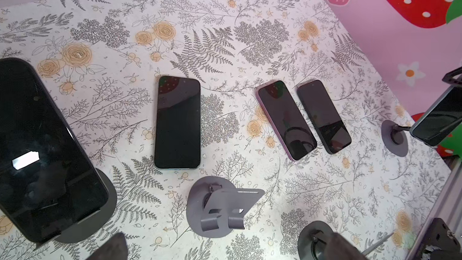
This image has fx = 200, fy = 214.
What's the spacing between the jaw tips and the dark phone @ x=316, y=101? Answer in centimetres.
Answer: 38.1 centimeters
